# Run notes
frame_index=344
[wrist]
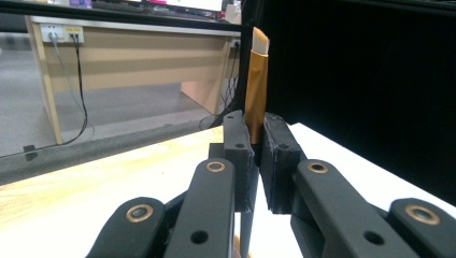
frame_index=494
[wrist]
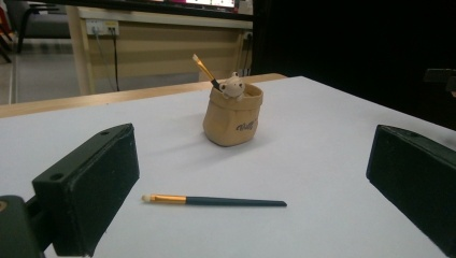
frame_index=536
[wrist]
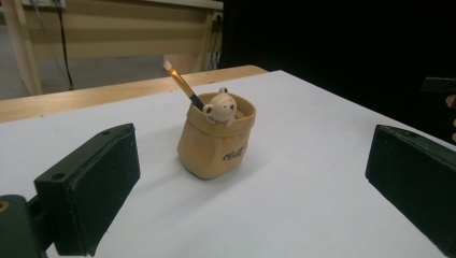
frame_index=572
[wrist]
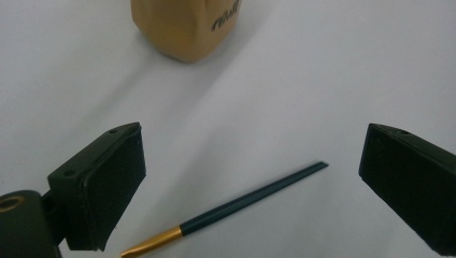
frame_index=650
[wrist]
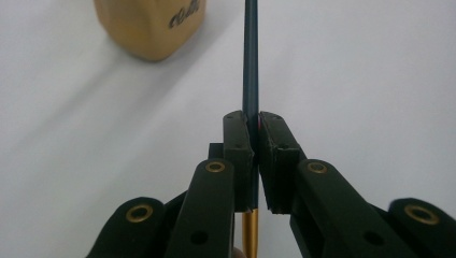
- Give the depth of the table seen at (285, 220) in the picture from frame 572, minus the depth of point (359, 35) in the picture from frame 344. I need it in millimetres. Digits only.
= -886
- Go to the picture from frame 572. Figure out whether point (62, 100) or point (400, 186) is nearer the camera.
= point (400, 186)
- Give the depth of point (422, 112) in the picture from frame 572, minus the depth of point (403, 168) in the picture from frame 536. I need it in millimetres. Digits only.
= 113
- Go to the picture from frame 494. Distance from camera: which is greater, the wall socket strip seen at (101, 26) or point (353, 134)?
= wall socket strip seen at (101, 26)
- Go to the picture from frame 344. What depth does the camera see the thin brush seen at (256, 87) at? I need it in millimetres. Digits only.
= 95
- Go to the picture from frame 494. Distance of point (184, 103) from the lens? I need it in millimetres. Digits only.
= 460
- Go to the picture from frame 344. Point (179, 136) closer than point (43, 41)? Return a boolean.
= False
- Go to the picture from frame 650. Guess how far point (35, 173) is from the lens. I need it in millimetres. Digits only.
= 150
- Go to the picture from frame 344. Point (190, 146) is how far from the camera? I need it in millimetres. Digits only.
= 474
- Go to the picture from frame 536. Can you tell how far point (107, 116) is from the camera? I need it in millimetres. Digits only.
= 328
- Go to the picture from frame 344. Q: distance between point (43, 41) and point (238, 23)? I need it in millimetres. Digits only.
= 1156
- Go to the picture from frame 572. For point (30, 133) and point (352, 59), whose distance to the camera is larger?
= point (352, 59)
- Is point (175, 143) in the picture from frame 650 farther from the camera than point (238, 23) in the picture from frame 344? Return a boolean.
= False
